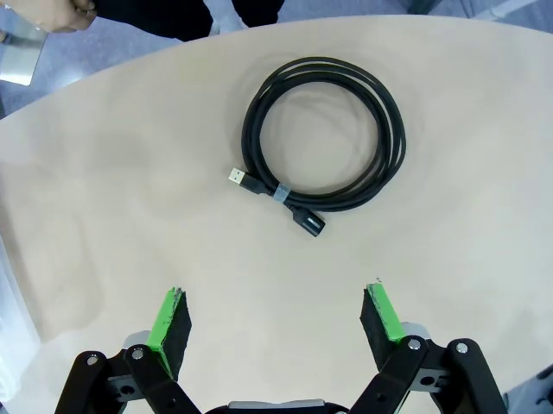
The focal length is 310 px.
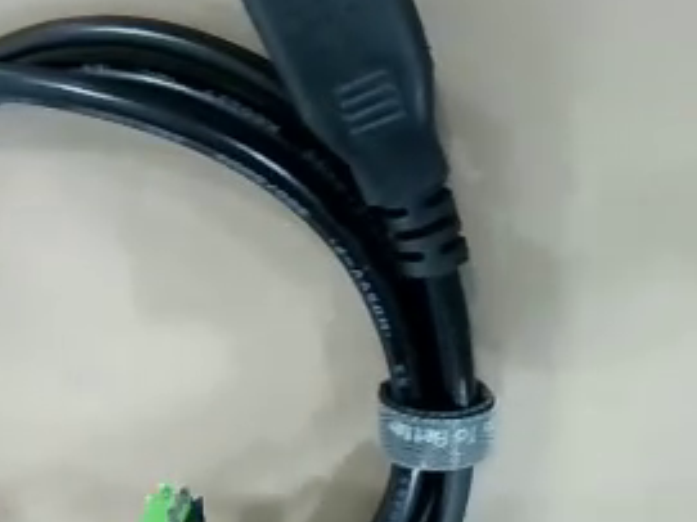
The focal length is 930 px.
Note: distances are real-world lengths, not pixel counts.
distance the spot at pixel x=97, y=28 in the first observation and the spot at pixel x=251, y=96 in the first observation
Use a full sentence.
From the spot at pixel x=97, y=28 in the first observation to the spot at pixel x=251, y=96 in the first observation it is 125.7 centimetres.

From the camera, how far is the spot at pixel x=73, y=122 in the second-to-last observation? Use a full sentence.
Along the camera's viewing axis, the spot at pixel x=73, y=122 in the second-to-last observation is 28.4 centimetres out.

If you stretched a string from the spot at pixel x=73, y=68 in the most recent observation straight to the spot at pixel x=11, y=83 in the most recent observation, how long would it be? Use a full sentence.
Measured in 3D, the distance from the spot at pixel x=73, y=68 in the most recent observation to the spot at pixel x=11, y=83 in the most recent observation is 1.1 centimetres.

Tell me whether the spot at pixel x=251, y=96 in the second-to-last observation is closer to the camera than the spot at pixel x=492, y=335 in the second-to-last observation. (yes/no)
Yes

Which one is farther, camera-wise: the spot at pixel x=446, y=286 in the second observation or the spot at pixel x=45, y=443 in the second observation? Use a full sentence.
Between the spot at pixel x=446, y=286 in the second observation and the spot at pixel x=45, y=443 in the second observation, the object deeper in the scene is the spot at pixel x=45, y=443 in the second observation.

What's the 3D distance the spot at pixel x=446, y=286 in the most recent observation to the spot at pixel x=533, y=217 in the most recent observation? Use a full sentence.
The estimated distance from the spot at pixel x=533, y=217 in the most recent observation to the spot at pixel x=446, y=286 in the most recent observation is 2.3 centimetres.

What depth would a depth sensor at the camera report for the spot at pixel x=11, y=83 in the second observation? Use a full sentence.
The distance between the lens and the spot at pixel x=11, y=83 in the second observation is 14.8 centimetres.

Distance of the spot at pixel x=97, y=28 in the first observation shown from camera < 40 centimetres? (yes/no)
No

